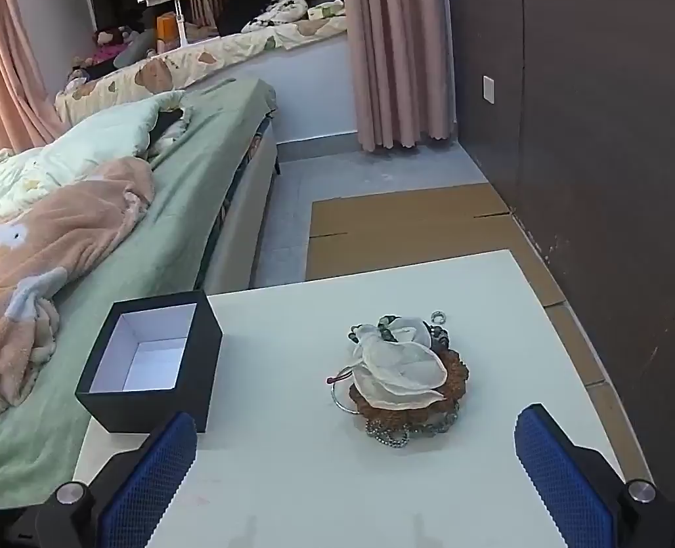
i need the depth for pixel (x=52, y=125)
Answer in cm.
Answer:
160
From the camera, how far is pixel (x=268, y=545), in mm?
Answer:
228
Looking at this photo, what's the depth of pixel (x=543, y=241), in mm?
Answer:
1056
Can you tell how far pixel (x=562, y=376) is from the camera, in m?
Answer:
0.29
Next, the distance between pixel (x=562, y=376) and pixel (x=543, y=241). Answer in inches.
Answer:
35
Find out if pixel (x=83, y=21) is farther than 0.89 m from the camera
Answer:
Yes
